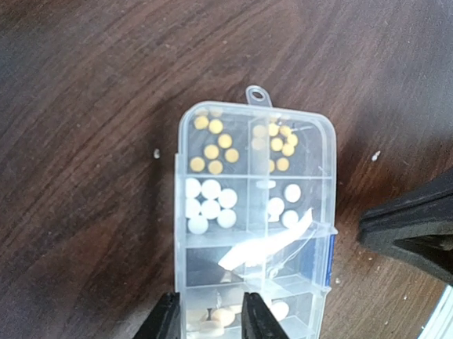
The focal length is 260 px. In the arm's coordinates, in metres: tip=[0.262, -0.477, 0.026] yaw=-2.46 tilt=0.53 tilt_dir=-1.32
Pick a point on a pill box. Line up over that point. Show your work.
Pill box: at (274, 154)
Where the gripper would land: (207, 297)
Gap right in the picture ≈ 0.031 m
Gap up in the picture ≈ 0.060 m
Picture right, in the arm's axes = (cos(yaw), sin(yaw)) = (cos(-2.46), sin(-2.46)) = (-0.777, -0.630)
Picture up, in the arm's axes = (-sin(yaw), cos(yaw)) = (0.630, -0.777)
Move = gap right × picture right + gap up × picture up = 0.031 × (-0.777, -0.630) + 0.060 × (0.630, -0.777) = (0.014, -0.066) m
Goal = tip + move = (0.262, -0.477) + (0.014, -0.066) = (0.276, -0.543) m
Length of the move = √(0.014² + (-0.066)²) = 0.067 m
Lined up before the move (within 0.02 m)? 0.067 ≥ 0.02, so no
